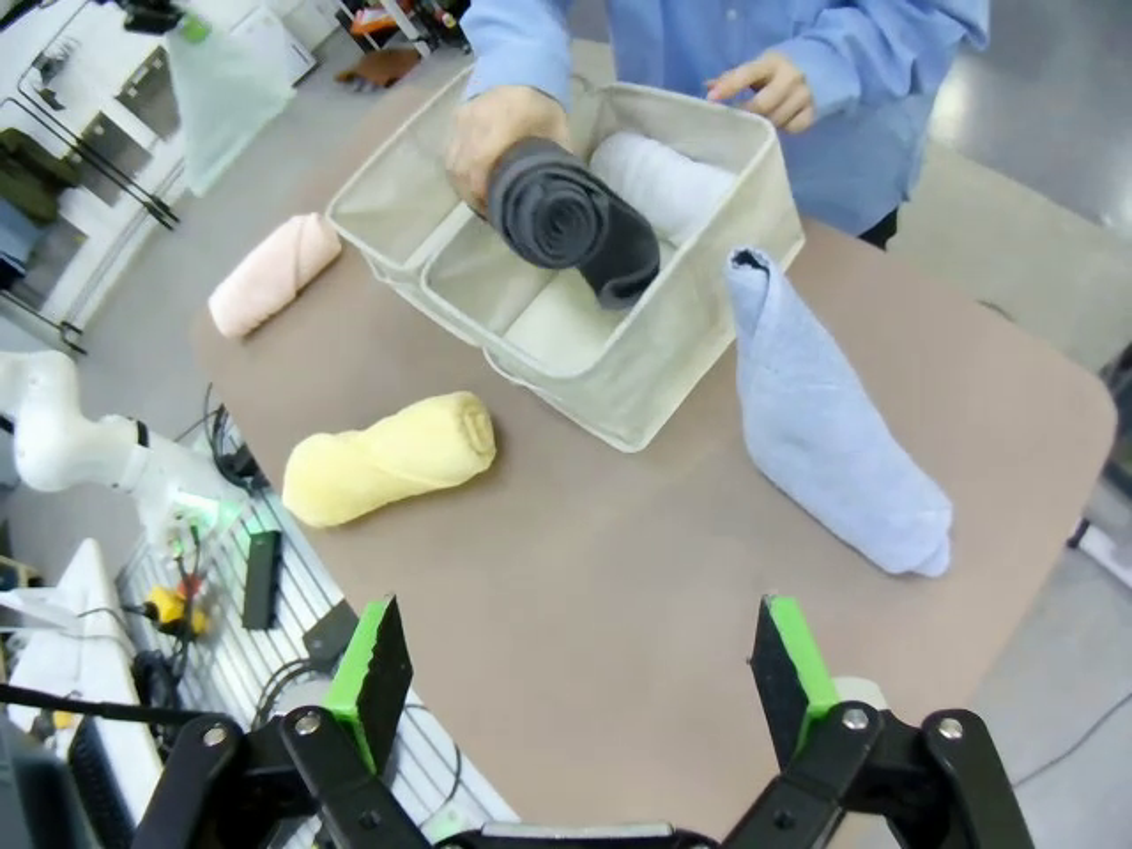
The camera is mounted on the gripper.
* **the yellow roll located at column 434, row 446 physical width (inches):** 3.1
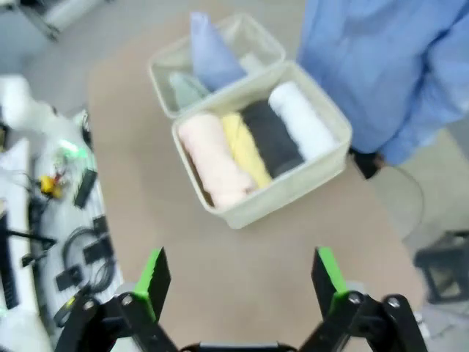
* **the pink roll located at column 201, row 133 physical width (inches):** 2.6
